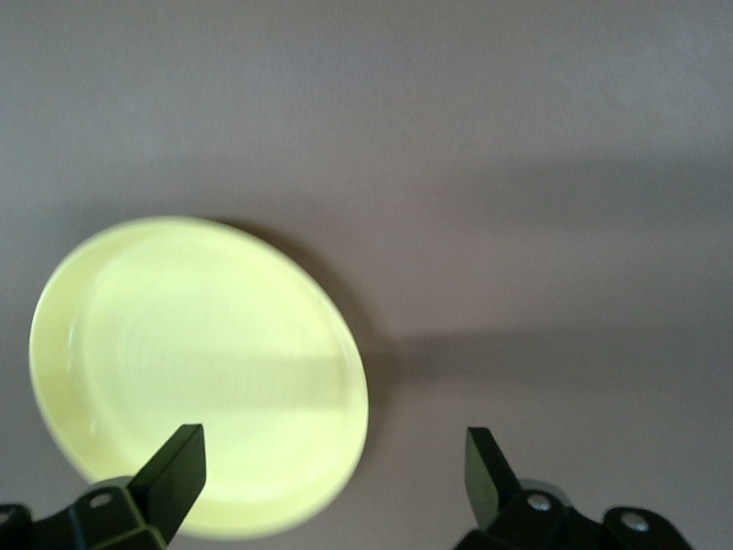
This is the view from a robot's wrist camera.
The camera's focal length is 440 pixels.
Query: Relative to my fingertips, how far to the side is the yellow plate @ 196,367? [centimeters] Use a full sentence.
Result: I need to move sideways to line up with the yellow plate @ 196,367, and the move is 8.3 cm left.
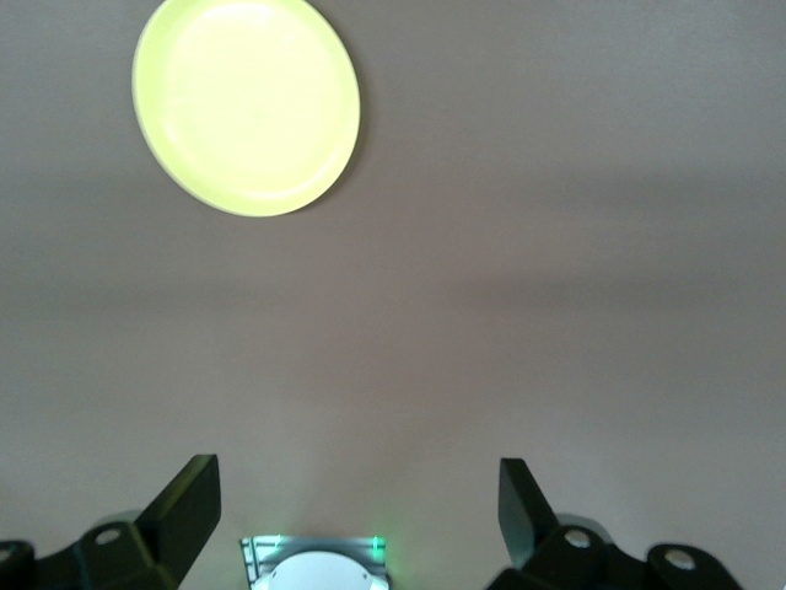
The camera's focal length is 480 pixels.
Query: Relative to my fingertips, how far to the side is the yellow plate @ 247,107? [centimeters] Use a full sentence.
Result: I need to move sideways to line up with the yellow plate @ 247,107, and the move is 11.5 cm left.
